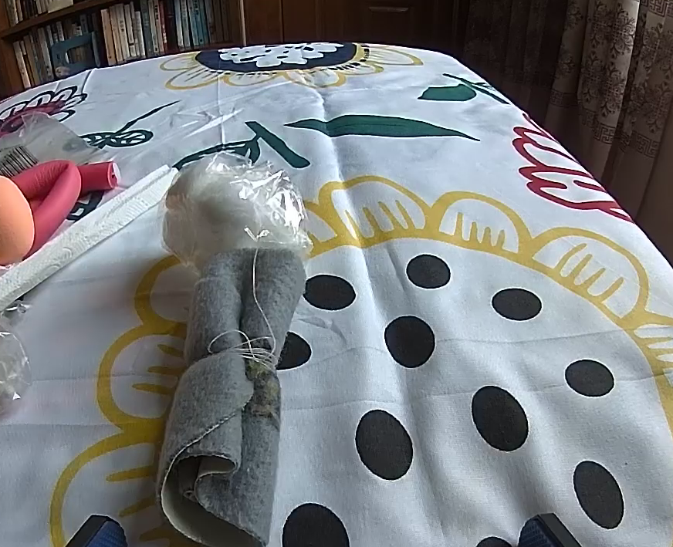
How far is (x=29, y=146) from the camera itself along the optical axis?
26.7 centimetres

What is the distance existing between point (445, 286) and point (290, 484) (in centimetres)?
9.1

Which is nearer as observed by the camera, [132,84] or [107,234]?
[107,234]

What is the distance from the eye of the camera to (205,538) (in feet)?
0.310

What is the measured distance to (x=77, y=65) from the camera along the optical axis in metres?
1.354

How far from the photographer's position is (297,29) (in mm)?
1577

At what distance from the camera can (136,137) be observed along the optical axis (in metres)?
0.286

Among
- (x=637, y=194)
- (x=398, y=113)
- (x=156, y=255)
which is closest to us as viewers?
(x=156, y=255)

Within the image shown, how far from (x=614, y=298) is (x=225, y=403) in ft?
0.505

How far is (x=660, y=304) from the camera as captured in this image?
0.551 ft

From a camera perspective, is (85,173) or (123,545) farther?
(85,173)

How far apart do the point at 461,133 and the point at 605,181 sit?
41.79 inches

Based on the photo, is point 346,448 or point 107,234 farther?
point 107,234

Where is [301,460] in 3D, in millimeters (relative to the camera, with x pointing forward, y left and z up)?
(116, 9, -48)

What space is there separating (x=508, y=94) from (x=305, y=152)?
139.7cm

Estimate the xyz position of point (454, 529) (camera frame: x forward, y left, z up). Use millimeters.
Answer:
(101, -29, -61)

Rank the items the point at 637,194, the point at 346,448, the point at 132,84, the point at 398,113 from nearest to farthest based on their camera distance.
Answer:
the point at 346,448 → the point at 398,113 → the point at 132,84 → the point at 637,194

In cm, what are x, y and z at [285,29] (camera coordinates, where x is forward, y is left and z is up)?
(157.0, 17.5, 90.4)

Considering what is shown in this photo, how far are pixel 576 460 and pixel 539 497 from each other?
0.018 metres

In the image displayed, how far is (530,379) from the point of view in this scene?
13.7 centimetres

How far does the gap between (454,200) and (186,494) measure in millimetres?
172

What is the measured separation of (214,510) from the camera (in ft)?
0.307

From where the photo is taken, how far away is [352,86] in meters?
0.352
